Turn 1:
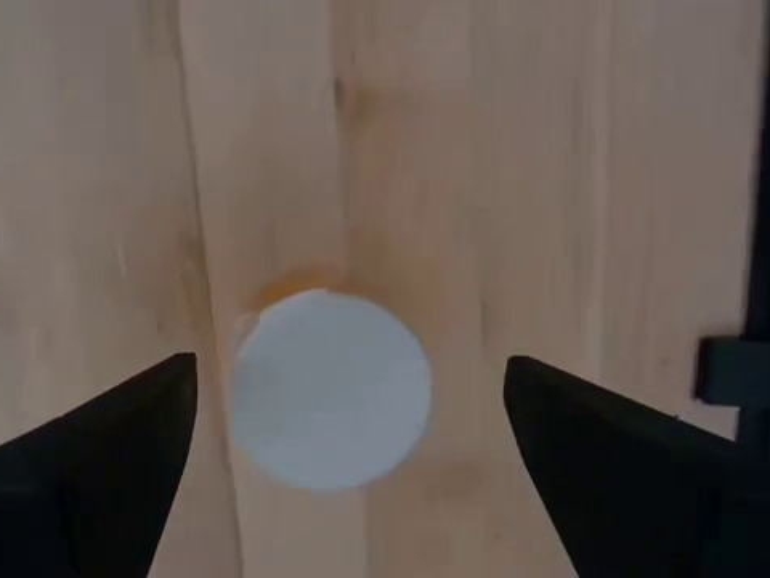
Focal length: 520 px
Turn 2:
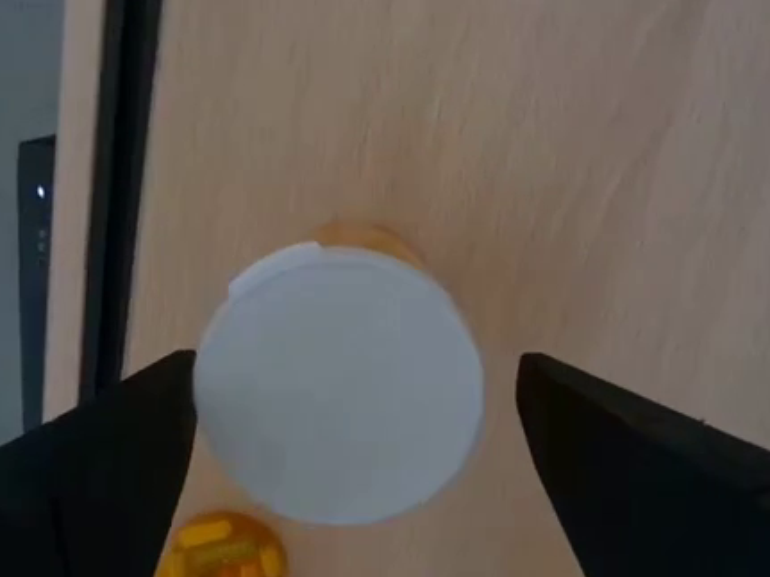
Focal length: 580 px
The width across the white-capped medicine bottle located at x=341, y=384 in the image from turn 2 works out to 42 millimetres.
